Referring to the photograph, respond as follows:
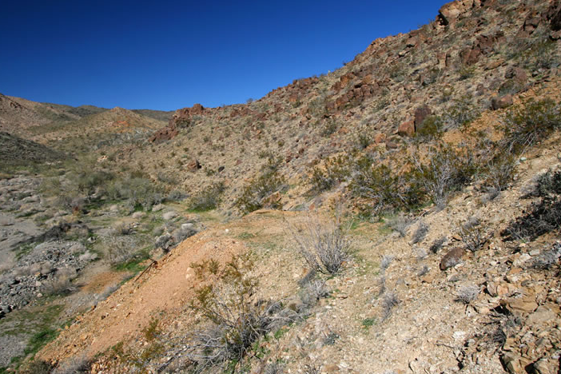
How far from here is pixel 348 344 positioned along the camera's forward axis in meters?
2.98

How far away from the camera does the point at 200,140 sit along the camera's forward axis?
963 inches

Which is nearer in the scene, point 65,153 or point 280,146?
point 280,146

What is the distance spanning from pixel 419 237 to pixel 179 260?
16.8 ft

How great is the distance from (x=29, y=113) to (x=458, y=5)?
67.9 meters

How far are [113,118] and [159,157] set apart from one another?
23512 mm

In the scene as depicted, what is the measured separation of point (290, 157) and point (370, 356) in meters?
12.2

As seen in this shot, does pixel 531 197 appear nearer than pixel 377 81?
Yes

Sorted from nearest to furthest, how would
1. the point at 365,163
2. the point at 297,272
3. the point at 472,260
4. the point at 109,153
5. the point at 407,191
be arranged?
the point at 472,260
the point at 297,272
the point at 407,191
the point at 365,163
the point at 109,153

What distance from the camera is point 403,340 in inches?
108

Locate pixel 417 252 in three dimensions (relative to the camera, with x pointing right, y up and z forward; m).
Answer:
(2.11, -1.00, 4.23)

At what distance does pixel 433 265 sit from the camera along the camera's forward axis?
375 centimetres

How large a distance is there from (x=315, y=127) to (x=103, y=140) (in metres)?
31.1

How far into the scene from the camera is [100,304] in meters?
6.43

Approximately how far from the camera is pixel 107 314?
5.73 meters

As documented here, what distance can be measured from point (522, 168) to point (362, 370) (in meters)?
4.82

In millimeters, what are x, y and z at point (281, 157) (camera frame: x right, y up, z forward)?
(73, 1677, 15524)

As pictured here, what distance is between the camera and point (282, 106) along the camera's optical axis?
23763mm

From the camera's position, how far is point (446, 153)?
6.35 metres

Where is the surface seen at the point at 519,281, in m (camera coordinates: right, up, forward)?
(2.31, -0.92, 2.65)

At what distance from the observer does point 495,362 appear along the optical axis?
6.80 feet

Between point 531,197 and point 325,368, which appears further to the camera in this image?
point 531,197

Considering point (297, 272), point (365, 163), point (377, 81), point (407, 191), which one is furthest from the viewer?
point (377, 81)
